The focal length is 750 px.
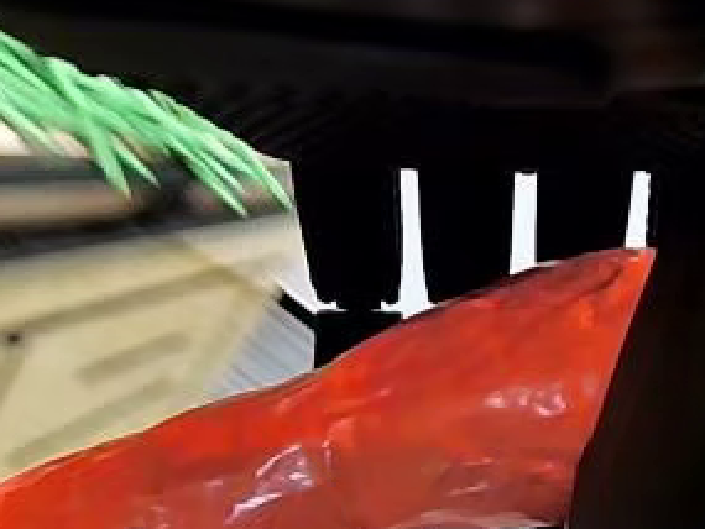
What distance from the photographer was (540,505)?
0.093m

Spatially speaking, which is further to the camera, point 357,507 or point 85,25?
point 357,507

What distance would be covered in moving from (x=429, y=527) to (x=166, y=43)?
0.221ft

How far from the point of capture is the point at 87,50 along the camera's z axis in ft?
0.219

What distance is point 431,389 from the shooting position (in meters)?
0.098

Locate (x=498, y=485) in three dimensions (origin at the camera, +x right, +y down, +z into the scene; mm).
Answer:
(18, 29, 93)

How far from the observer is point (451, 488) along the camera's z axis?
9.6cm

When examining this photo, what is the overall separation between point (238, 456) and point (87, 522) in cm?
2.3

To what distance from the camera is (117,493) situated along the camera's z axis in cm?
11.3

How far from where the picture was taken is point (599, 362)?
0.297 ft

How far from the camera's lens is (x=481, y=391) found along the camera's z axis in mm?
95

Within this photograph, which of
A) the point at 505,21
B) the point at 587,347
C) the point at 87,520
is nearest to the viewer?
the point at 505,21

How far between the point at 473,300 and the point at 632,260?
0.90 inches

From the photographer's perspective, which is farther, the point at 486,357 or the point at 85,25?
the point at 486,357

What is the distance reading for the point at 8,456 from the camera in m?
0.822

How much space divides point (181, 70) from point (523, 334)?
51 mm

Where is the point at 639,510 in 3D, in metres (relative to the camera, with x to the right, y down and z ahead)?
(0.024, 0.021, 0.060)
